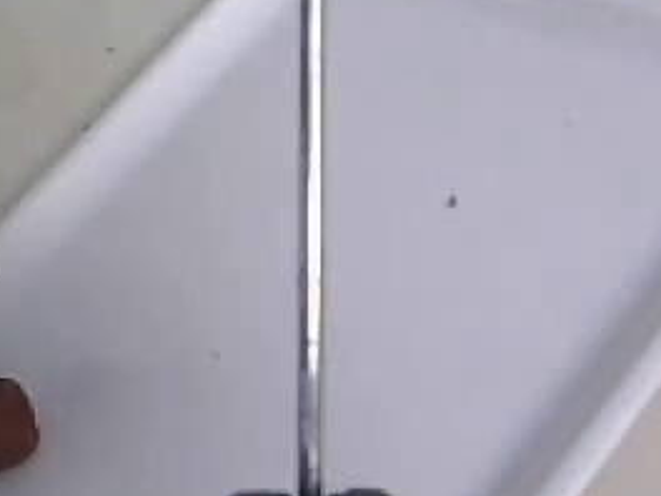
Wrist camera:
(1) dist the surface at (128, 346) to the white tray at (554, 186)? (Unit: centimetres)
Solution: approx 11.9 cm
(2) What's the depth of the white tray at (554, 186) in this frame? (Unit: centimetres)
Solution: The camera is 31.0 cm from the white tray at (554, 186).
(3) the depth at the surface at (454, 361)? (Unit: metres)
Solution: That's 0.290 m.
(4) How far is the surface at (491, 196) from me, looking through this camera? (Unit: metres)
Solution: 0.316 m.
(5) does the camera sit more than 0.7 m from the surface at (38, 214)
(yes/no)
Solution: no
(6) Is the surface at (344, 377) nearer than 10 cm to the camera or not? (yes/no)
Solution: no
